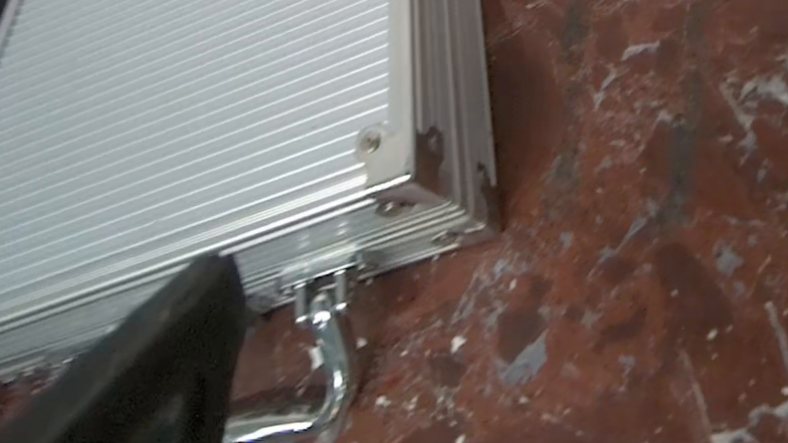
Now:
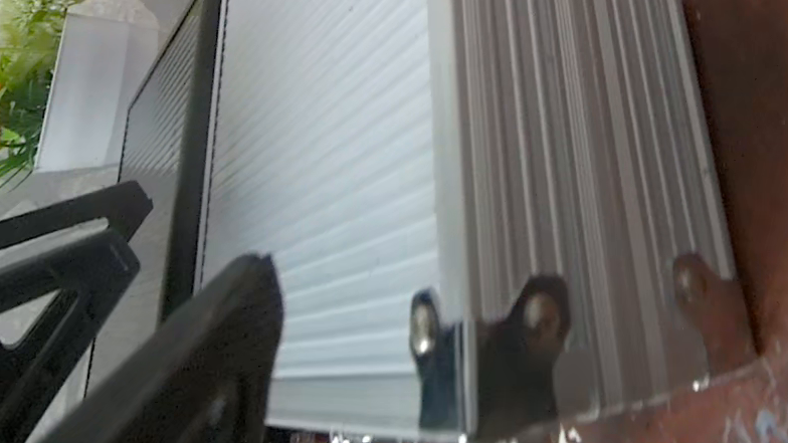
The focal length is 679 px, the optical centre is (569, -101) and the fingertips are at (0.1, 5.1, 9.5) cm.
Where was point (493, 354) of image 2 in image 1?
[418, 149]
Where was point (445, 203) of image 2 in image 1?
[398, 81]
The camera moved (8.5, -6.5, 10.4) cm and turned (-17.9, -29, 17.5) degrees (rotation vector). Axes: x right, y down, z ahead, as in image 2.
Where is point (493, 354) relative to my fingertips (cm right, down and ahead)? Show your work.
Match in image 1: (418, 149)
Lens distortion: small
With the camera's turn undone = (418, 149) rotated by (17.9, 29, -17.5) degrees = (815, -90)
Disparity in y = -90 - 354 = -444 px
Pixels from centre = -90 - (-101) = 11 px
Depth = (focal length * move down - pixels from centre * move ahead) / disparity = (679 * (-6.5) - 11 * 10.4) / (-444) = (-4413.5 - 114.4) / (-444) = -4527.9 / (-444) = 10.2 cm
Right of the camera: about -1.2 cm
Down from the camera: about 6.4 cm
Offset = (right, down, depth) - fingertips = (-1.2, 6.4, 10.2) - (0.1, 5.1, 9.5) = (-1.3, 1.3, 0.7) cm
Would closing now pinch that exact spot? maybe
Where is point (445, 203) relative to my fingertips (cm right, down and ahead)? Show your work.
Match in image 1: (398, 81)
Lens distortion: small
With the camera's turn undone = (398, 81) rotated by (17.9, 29, -17.5) degrees = (776, -147)
Disparity in y = -147 - 203 = -350 px
Pixels from centre = -147 - (-101) = -46 px
Depth = (focal length * move down - pixels from centre * move ahead) / disparity = (679 * (-6.5) - (-46) * 10.4) / (-350) = (-4413.5 - (-478.4)) / (-350) = -3935.1 / (-350) = 11.2 cm
Right of the camera: about -2.0 cm
Down from the camera: about 4.7 cm
Offset = (right, down, depth) - fingertips = (-2.0, 4.7, 11.2) - (0.1, 5.1, 9.5) = (-2.1, -0.4, 1.7) cm
Would closing now pinch that exact spot? no
